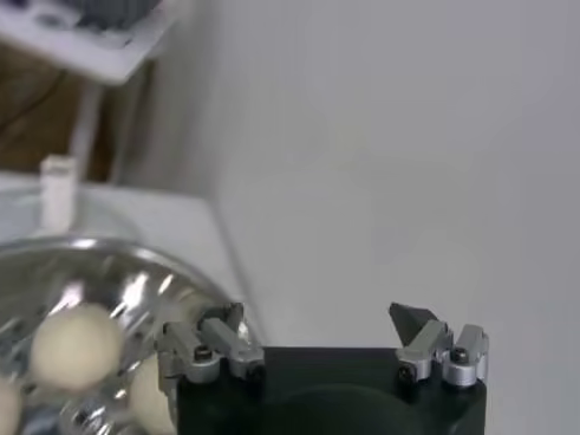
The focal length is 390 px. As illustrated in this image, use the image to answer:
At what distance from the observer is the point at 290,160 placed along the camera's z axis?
70.8 centimetres

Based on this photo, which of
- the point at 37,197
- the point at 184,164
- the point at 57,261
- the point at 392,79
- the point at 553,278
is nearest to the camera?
the point at 553,278

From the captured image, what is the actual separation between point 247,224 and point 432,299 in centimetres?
45.0

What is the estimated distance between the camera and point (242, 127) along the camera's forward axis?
0.86m

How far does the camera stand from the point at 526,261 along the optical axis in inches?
13.74

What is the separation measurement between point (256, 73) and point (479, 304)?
640mm

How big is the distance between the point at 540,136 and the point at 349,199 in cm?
27.4

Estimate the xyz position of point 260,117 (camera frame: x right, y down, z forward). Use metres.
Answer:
(-0.059, -0.202, 0.797)

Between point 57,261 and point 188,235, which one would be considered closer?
point 57,261

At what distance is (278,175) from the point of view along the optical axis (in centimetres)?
73.0

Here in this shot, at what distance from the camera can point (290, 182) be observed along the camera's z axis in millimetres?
703

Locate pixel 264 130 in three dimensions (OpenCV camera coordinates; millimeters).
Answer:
(-51, -173, 784)

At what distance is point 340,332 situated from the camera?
555mm

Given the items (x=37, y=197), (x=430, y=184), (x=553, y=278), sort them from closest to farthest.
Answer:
1. (x=553, y=278)
2. (x=430, y=184)
3. (x=37, y=197)

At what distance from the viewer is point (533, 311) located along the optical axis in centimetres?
33.9

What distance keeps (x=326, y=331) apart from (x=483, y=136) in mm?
345

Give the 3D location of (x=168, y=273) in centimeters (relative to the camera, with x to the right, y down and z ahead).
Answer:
(-13.5, 6.2, 43.6)

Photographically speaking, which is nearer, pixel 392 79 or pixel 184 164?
pixel 392 79

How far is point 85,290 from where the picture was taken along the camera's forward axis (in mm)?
411

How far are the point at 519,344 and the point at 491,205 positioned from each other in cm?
13.3

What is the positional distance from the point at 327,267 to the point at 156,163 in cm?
81.7

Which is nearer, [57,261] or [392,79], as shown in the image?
[57,261]

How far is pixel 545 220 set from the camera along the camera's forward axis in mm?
339
